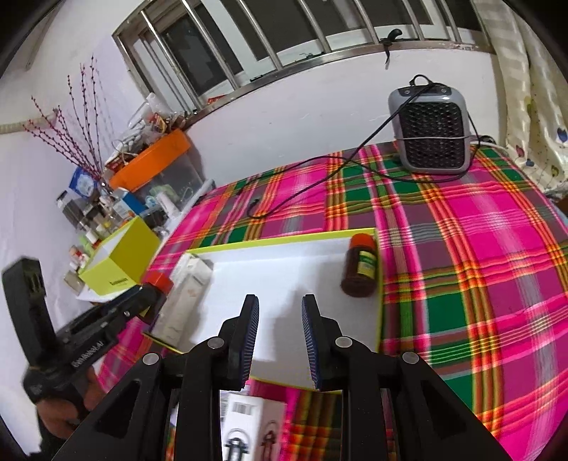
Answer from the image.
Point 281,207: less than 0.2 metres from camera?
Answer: No.
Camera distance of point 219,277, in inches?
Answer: I'd say 11.7 inches.
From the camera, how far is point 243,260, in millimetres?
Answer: 295 millimetres, roughly.
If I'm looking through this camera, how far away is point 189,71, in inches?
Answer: About 21.4 inches.
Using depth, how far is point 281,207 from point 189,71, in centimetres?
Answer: Around 66.6 centimetres.
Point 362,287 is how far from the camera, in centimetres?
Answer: I'd say 17.8 centimetres.
